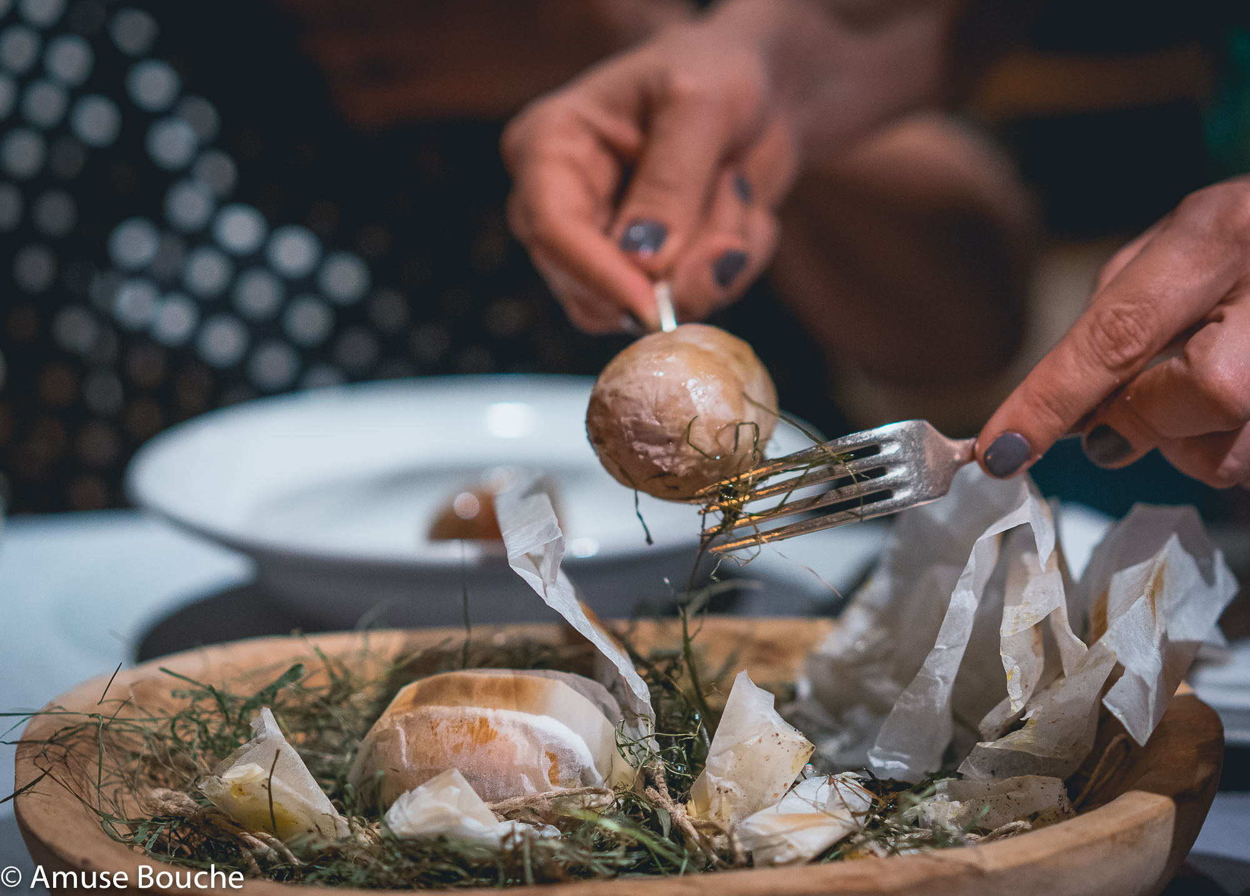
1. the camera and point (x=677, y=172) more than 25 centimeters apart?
yes
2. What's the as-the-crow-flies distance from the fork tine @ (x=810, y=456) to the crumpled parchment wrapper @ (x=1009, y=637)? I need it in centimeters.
about 6.2 centimeters
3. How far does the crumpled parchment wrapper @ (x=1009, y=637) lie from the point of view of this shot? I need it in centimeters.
about 31.4 centimeters
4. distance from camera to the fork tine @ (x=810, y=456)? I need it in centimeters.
about 31.8 centimeters
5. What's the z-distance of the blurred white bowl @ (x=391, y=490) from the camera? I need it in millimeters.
about 583 millimeters
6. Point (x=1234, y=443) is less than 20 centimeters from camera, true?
no
